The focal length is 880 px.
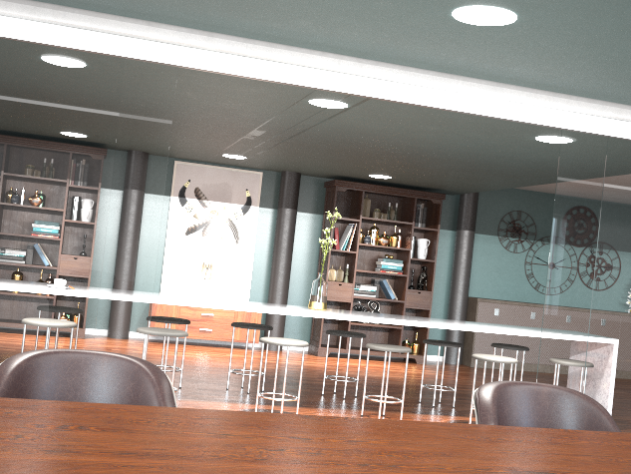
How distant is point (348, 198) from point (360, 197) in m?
0.36

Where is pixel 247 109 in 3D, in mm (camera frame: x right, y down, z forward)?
(-464, -876, 6100)

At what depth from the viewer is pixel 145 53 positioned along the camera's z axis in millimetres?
4100

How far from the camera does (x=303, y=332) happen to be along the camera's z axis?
406 inches

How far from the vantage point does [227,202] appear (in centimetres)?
1007

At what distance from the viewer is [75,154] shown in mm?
4039

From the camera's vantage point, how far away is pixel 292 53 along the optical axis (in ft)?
13.8

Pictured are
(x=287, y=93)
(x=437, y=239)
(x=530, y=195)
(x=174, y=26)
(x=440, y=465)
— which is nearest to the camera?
(x=440, y=465)

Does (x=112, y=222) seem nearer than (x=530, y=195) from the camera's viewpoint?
Yes

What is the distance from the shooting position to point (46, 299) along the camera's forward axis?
13.1ft

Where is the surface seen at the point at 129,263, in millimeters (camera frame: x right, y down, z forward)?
(-858, 124, 4104)

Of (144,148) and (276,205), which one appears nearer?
(144,148)

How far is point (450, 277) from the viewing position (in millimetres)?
10769

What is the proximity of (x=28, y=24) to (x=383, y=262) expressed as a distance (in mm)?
6605

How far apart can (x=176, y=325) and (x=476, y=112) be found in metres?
5.81

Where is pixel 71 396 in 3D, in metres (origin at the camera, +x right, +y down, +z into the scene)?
(-0.58, 0.38, 2.12)

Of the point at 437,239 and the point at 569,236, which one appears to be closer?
the point at 569,236

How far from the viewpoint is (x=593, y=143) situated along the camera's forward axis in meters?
4.71

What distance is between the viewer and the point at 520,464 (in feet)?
5.26

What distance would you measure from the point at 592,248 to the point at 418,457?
3406 millimetres

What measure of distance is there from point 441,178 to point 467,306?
86.6 inches

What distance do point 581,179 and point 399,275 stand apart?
215 inches

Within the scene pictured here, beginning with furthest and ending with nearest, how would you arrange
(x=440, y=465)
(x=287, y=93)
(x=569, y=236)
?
(x=287, y=93) → (x=569, y=236) → (x=440, y=465)
